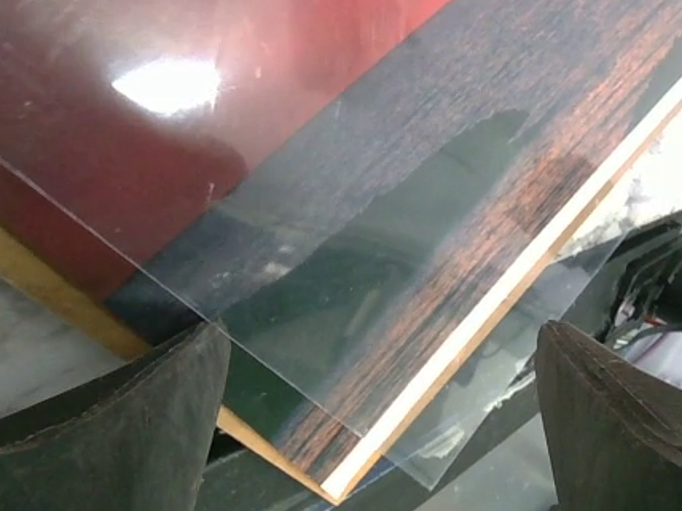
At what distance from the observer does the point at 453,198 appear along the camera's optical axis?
20.3 centimetres

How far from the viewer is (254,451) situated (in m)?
0.194

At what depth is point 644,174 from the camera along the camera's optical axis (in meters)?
0.342

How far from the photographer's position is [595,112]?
24.5 cm

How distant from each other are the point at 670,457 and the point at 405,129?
117 mm

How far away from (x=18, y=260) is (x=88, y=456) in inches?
1.72

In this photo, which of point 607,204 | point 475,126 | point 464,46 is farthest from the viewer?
point 607,204

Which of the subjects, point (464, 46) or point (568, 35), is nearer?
point (464, 46)

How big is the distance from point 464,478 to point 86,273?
0.319m

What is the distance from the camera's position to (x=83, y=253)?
0.122 metres

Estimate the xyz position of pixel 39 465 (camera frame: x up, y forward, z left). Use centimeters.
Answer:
(-2.4, 7.6, 3.5)

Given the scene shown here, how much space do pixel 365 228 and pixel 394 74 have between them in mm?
45

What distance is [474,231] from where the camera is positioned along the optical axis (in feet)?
0.736

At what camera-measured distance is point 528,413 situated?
412 millimetres

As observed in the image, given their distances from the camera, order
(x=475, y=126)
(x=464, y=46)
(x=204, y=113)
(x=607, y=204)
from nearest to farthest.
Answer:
1. (x=204, y=113)
2. (x=464, y=46)
3. (x=475, y=126)
4. (x=607, y=204)

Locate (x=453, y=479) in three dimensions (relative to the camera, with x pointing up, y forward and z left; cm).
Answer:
(-13.5, 36.9, -6.8)

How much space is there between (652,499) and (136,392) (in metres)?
0.077

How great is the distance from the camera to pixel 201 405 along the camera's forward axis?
0.436ft

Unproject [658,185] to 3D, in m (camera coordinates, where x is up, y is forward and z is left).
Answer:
(0.044, 0.374, -0.201)

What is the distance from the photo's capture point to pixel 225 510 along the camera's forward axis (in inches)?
8.07

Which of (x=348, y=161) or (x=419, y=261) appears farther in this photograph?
(x=419, y=261)

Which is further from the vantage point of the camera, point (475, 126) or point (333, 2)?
point (475, 126)

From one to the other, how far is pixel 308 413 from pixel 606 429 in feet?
0.421
